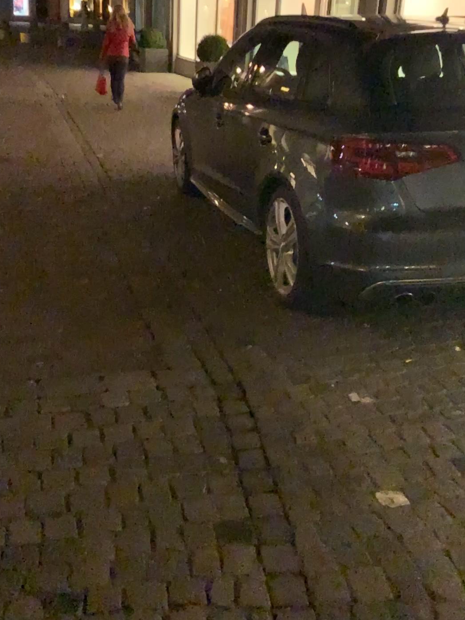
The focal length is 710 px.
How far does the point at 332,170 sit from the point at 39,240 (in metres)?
2.17

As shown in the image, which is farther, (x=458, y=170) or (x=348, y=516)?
(x=458, y=170)

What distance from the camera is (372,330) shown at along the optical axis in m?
3.32

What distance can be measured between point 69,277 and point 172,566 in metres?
2.26

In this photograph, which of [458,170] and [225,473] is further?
[458,170]

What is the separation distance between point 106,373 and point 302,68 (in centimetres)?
185

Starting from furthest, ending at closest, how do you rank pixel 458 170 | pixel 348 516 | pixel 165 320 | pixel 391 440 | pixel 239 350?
pixel 165 320 > pixel 239 350 > pixel 458 170 > pixel 391 440 > pixel 348 516

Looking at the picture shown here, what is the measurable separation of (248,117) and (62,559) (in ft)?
8.90

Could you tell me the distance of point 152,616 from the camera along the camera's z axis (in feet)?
5.65

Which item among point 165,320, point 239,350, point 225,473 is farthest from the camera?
point 165,320

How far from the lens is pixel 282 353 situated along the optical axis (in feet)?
10.1

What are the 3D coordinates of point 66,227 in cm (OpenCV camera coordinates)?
(-112, -56, 475)

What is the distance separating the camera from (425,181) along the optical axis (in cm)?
290

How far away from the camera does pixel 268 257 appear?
379cm

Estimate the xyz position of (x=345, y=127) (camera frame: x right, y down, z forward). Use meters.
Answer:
(0.49, -0.79, 3.01)

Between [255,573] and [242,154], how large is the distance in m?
2.75

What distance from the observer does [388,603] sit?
5.87 feet

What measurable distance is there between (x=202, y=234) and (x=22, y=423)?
2.54m

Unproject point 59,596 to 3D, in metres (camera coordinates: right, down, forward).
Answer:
(-0.42, 0.70, 1.76)

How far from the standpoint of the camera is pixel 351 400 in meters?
2.73

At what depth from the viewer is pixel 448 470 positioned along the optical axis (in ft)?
7.58

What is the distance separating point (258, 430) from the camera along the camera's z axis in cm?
253
